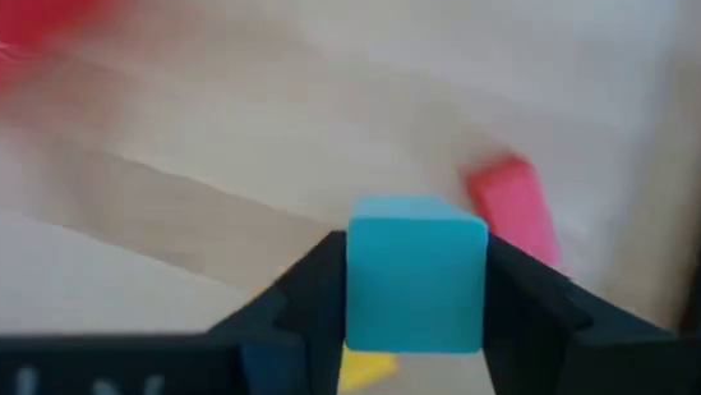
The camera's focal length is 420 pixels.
What is the true 3D distance from the surface at (234, 317) to the surface at (613, 223)?
[1] 2 in [2] 16 in [3] 8 in [4] 4 in
[3]
Work out how far the surface at (455, 169) is from the camera's viewpoint.
[1] 45 in [2] 8 in [3] 26 in [4] 15 in
[2]
Is the surface at (128, 131) farther from the camera than the surface at (699, 123), or is it the other way around?
[1] the surface at (699, 123) [2] the surface at (128, 131)
[2]
If I'm looking through this camera, how far away is the surface at (613, 223)?
[1] 15 in [2] 8 in [3] 53 in [4] 28 in
[2]
The surface at (128, 131) and the surface at (65, 271): distance? I need it in inches.
3 in.
The surface at (234, 317) and the surface at (77, 263): which is further from the camera?
[1] the surface at (234, 317) [2] the surface at (77, 263)
[2]
How far away does the surface at (65, 271) sit from the point where this was shot?
[1] 14 in [2] 6 in [3] 9 in
[3]
distance from the surface at (77, 263) to the surface at (699, 123)?
[1] 25 in [2] 13 in
[2]
